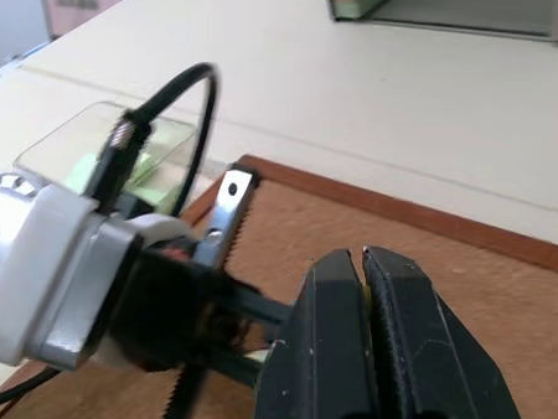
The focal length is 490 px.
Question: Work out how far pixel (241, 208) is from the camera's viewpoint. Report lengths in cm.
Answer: around 19.2 centimeters

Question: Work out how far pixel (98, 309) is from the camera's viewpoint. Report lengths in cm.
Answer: around 13.9 centimeters

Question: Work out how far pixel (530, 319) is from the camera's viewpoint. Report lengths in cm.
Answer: around 23.9 centimeters

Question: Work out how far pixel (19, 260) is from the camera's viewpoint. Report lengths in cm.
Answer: around 13.8 centimeters

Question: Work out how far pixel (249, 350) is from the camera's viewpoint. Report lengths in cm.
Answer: around 18.7 centimeters

